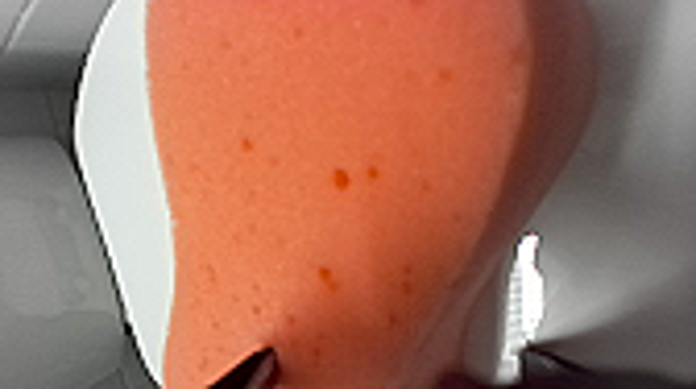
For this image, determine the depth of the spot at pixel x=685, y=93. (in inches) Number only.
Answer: 3.4
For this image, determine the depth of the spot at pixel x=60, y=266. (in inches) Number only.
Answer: 16.0
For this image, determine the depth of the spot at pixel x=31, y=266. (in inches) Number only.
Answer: 15.5
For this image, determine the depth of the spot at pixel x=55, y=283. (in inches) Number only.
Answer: 15.9
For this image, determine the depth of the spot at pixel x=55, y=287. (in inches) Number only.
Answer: 15.8
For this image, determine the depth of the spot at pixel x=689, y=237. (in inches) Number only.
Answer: 3.5
